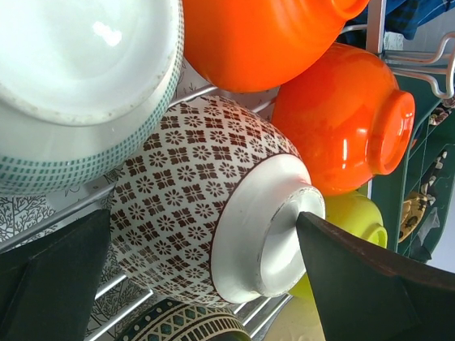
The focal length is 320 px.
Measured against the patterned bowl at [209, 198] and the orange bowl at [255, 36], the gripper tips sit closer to the patterned bowl.
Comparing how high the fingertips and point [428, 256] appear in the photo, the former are higher.
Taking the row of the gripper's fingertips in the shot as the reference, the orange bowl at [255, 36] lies above it.
